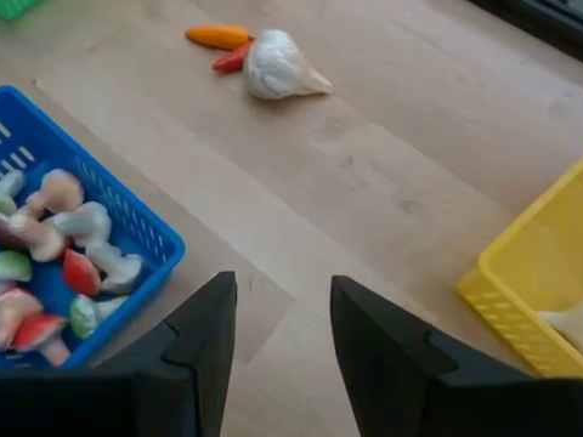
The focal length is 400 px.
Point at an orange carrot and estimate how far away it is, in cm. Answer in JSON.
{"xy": [219, 37], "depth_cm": 30.7}
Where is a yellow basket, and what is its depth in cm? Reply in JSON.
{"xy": [537, 273], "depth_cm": 24.8}
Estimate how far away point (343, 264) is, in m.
0.251
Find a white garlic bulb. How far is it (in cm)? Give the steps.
Pixel: (281, 74)
Edge pixels: (256, 96), (304, 55)
Span in pixels = sqrt((304 - 256)^2 + (96 - 55)^2) = 63 px
Real span ≈ 4.2 cm
Depth = focal length * real span / span in pixels = 400 * 4.2 / 63 = 26.7 cm
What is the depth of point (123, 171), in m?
0.274
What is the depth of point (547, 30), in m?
0.321
